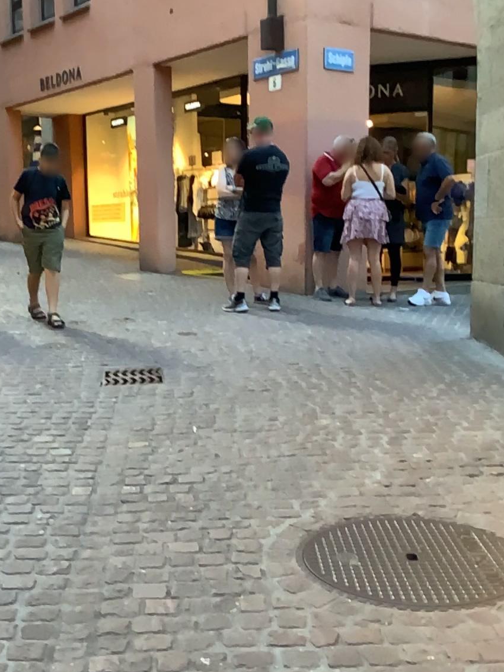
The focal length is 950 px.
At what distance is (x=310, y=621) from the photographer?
2.55 m

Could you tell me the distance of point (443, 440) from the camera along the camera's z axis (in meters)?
4.20

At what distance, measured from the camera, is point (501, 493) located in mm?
3530

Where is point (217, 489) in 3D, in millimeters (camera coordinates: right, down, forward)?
(-135, 590, 3615)

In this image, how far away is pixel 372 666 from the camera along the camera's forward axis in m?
2.31

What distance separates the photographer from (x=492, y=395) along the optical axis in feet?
16.2

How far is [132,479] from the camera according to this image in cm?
372

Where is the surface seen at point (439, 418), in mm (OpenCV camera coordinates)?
(888, 393, 4550)

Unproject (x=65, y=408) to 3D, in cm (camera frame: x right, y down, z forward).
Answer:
(-95, 37, 475)

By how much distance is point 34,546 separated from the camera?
10.0 feet

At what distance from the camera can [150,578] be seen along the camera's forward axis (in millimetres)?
2845

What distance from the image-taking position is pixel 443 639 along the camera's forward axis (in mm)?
2440
